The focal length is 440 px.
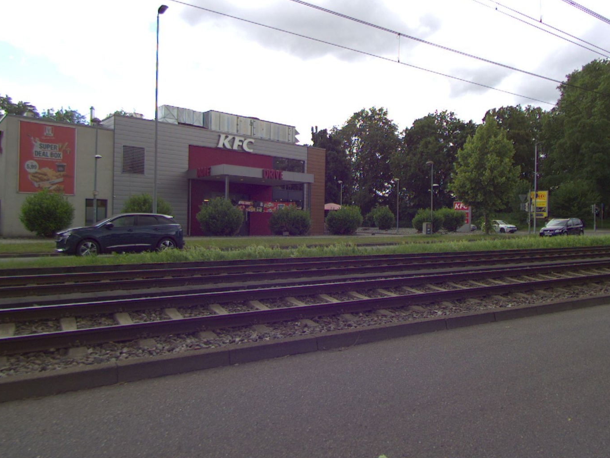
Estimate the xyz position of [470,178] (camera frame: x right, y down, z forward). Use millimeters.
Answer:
(13366, -3945, 35555)

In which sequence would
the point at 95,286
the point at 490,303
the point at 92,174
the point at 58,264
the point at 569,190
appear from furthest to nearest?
the point at 569,190 > the point at 92,174 > the point at 58,264 > the point at 95,286 > the point at 490,303

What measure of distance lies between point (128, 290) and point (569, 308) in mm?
7030

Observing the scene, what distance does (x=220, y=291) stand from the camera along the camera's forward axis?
22.6 ft

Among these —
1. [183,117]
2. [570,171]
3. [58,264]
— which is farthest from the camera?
[570,171]

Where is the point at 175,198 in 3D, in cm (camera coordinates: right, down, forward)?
(-943, -215, 3175)

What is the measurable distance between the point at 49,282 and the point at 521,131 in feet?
242

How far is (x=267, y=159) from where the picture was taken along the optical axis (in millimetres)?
37221

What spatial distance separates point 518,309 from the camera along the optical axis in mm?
6650

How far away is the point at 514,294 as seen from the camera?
773 cm

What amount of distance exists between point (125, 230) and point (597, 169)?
63.5m

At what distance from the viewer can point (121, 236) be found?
1551cm

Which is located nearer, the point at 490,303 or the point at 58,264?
the point at 490,303

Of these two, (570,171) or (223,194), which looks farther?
(570,171)

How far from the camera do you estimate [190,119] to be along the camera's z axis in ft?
112

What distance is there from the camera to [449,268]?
35.5ft

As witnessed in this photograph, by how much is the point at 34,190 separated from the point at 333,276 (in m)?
18.8

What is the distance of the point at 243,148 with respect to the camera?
1400 inches

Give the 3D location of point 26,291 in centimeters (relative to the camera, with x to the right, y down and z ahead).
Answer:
(-456, 99, 713)

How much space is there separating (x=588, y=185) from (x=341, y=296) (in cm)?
6230

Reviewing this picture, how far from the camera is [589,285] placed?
28.8 ft

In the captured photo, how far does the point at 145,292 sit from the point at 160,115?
93.4ft

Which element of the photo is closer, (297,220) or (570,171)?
(297,220)
